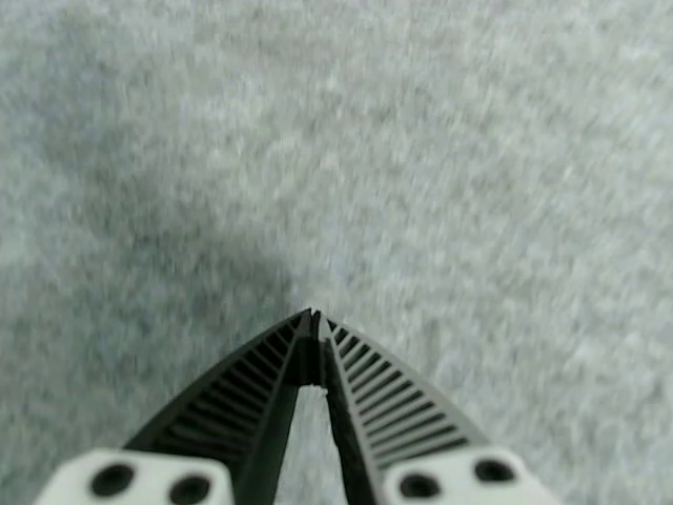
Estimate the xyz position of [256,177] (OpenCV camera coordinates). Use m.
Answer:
(-0.026, -0.026, 0.173)

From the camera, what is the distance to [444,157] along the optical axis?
185 millimetres

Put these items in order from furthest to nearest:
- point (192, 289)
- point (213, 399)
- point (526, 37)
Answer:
point (526, 37) → point (192, 289) → point (213, 399)

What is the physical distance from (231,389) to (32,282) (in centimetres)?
9.5

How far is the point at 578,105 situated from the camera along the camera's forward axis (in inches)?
7.88

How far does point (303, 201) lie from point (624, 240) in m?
0.123

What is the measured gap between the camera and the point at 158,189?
167mm

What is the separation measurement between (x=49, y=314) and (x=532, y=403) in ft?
0.519

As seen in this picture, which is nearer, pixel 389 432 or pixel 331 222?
pixel 389 432

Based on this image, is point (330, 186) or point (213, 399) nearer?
point (213, 399)

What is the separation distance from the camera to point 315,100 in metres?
0.187

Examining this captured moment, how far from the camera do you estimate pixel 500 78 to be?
0.200 m

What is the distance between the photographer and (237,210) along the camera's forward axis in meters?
0.168

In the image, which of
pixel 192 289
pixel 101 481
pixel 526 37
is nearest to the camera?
pixel 101 481

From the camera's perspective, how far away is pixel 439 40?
20.3 cm

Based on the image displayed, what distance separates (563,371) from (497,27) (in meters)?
0.145

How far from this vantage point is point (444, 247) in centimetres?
17.3

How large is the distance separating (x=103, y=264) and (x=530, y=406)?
5.83 inches

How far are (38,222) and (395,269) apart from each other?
12.1 centimetres

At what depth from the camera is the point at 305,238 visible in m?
0.168

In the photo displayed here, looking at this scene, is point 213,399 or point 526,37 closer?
point 213,399

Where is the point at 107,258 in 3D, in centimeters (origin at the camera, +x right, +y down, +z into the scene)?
(-7.2, 0.3, 15.7)

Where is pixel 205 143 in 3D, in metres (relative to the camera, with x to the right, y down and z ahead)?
(-0.045, -0.038, 0.175)
